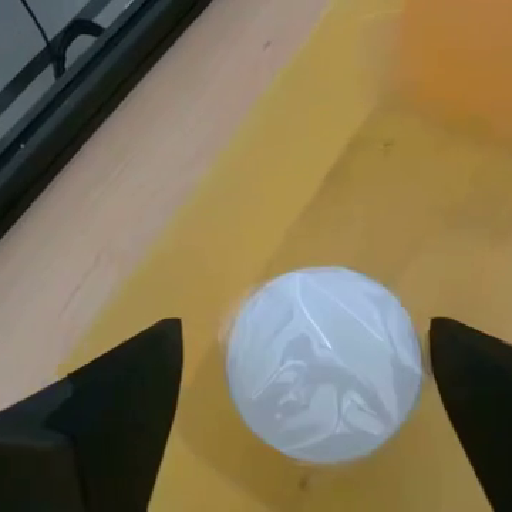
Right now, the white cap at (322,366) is 1 cm from the gripper tips.
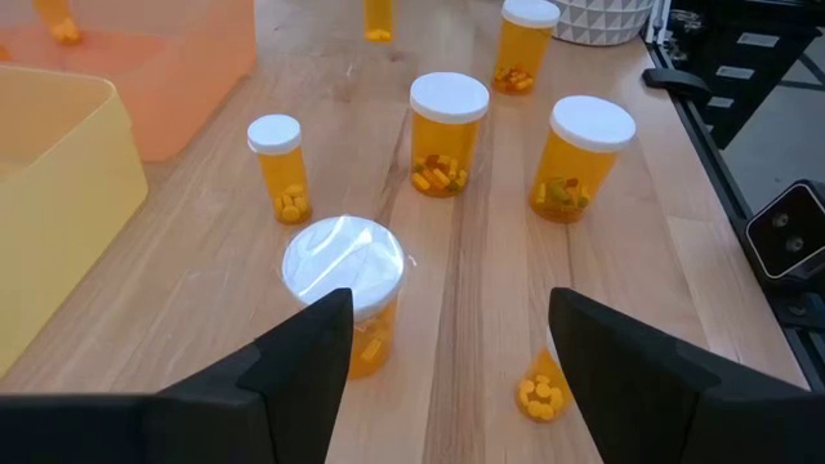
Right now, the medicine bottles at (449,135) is 15 cm from the gripper tips.
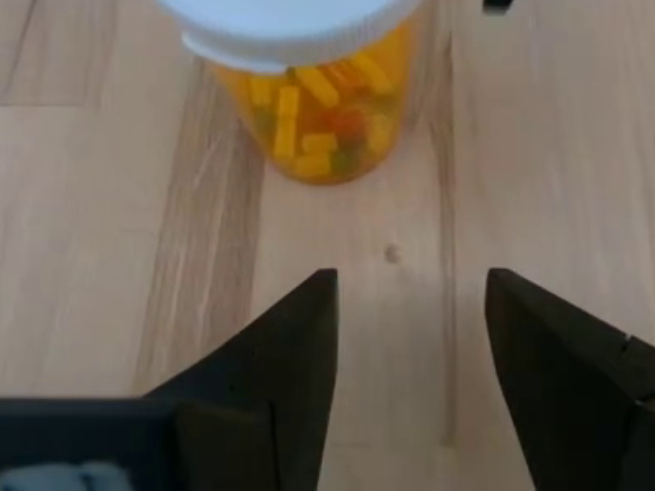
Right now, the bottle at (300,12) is 6 cm from the gripper tips.
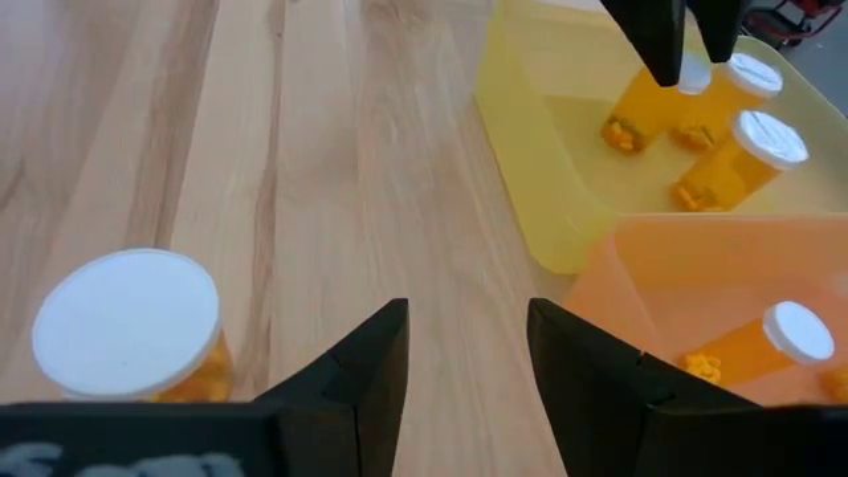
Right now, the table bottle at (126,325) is 10 cm from the gripper tips.
